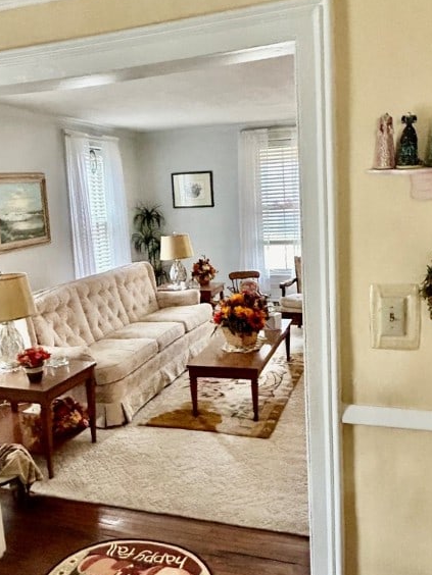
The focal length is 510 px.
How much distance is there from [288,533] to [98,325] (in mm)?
2677

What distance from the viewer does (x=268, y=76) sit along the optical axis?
3871 millimetres

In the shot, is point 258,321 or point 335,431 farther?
point 258,321

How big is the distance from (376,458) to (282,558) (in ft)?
3.22

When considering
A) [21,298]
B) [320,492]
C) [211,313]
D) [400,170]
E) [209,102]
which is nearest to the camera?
[400,170]

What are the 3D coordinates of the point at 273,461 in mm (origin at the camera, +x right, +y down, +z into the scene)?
(360, 1095, 3256)

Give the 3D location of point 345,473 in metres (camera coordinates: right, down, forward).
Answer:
(0.45, 0.65, 1.82)

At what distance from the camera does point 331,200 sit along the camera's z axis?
163cm

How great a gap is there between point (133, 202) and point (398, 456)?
19.1 ft

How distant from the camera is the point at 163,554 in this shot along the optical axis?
2509 millimetres

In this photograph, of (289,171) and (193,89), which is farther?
(289,171)

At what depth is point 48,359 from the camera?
3.53 metres

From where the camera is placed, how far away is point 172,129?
22.7 feet

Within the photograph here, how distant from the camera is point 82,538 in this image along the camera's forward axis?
8.75 feet

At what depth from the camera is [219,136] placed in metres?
6.83

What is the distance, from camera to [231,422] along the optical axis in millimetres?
3839

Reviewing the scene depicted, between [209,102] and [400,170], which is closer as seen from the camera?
[400,170]

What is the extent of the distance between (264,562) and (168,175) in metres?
5.58

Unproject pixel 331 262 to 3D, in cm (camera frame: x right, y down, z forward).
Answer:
(38, -8, 166)

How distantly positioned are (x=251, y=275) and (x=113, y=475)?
3.71 m

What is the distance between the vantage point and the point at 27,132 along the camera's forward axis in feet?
15.5

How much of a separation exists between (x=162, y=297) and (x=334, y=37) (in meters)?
4.45

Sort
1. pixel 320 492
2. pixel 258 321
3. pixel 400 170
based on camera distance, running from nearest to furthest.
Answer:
pixel 400 170 < pixel 320 492 < pixel 258 321
